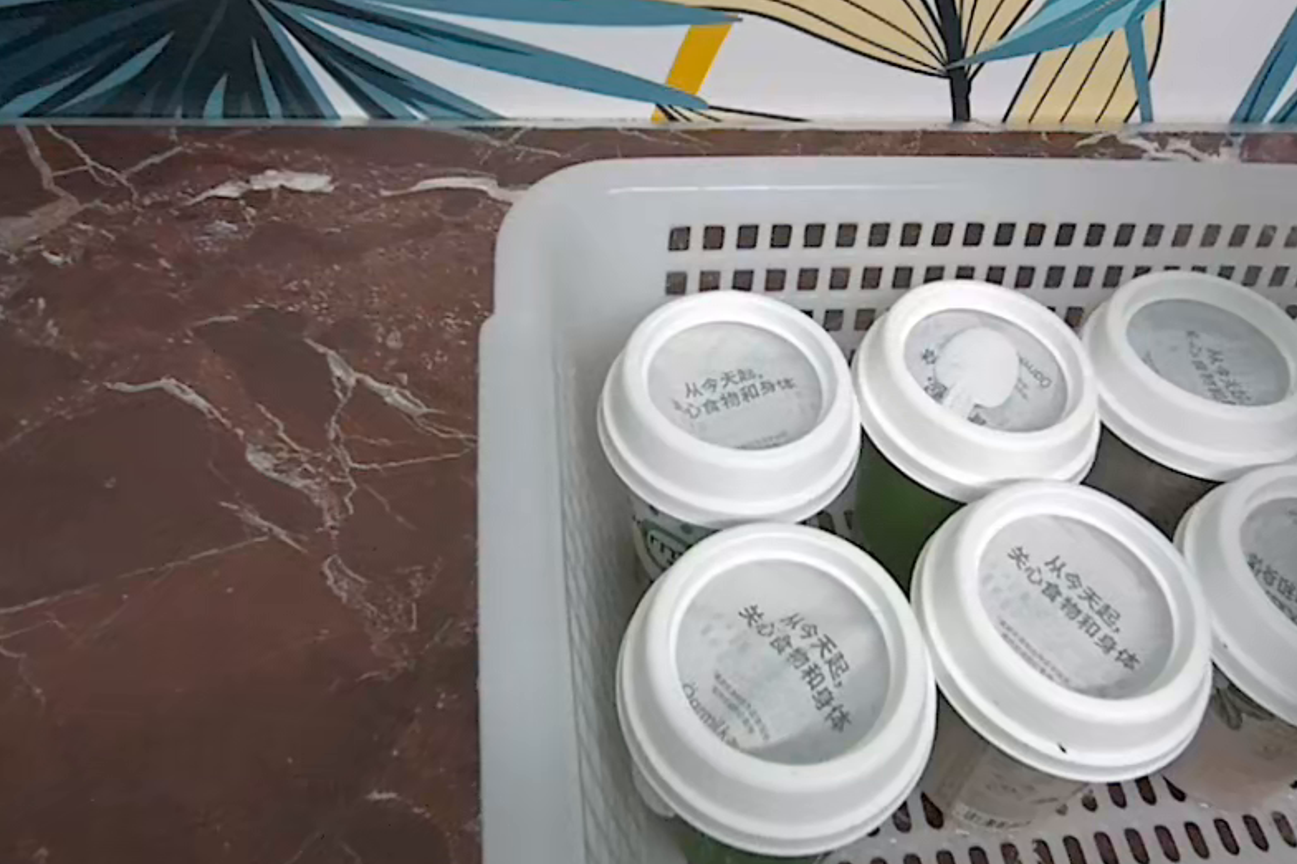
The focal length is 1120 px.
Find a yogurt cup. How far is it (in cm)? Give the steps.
Position in the image: (1049, 591)
Edge pixels: (1052, 484), (1072, 799)
Size in pixels = √((1072 - 1052)² + (799 - 484)²) = 316 px
Real size ≈ 7.3 cm
Depth = focal length × real size / size in pixels = 1120 × 7.3 / 316 = 25.9 cm
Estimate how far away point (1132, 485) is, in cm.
34.1
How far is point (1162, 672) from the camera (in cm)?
26.5
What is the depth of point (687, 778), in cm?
23.5
